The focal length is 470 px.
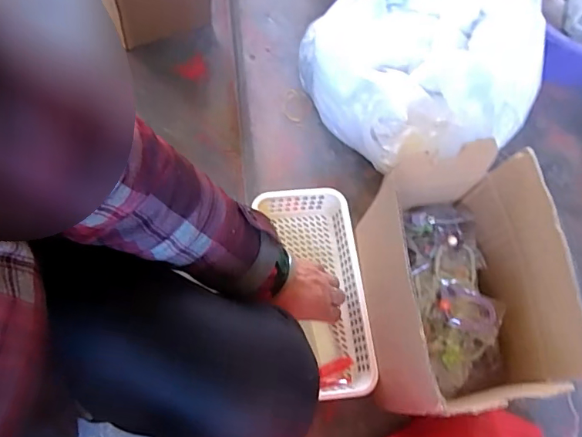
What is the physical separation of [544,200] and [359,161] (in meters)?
0.292

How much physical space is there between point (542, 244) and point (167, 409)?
0.384m

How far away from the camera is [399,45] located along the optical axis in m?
0.663

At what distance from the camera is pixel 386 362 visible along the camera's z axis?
0.535 metres

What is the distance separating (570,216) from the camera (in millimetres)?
744

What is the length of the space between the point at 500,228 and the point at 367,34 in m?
0.296

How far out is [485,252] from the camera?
0.577 metres

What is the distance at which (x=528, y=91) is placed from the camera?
65.4 centimetres

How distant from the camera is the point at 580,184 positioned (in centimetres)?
77.1

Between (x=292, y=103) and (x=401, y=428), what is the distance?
492 millimetres

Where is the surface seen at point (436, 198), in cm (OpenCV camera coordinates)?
(17.2, -2.4, 58.7)

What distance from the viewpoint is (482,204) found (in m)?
0.576

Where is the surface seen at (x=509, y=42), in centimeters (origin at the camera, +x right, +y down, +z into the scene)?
(28.0, -22.7, 65.2)

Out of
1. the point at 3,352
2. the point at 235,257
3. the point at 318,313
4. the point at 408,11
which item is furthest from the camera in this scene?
the point at 408,11

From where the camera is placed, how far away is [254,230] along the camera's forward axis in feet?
1.556

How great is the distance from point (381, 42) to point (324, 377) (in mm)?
439

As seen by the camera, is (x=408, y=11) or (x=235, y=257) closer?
(x=235, y=257)

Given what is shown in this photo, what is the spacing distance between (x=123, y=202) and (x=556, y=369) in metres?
0.417

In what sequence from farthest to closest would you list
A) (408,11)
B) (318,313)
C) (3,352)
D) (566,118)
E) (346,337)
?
(566,118) > (408,11) > (346,337) > (318,313) > (3,352)

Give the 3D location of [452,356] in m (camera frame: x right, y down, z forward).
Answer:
(0.173, 0.149, 0.525)

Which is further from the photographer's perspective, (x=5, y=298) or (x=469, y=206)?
(x=469, y=206)

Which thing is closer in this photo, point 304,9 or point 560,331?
point 560,331

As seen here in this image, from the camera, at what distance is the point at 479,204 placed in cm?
58.5
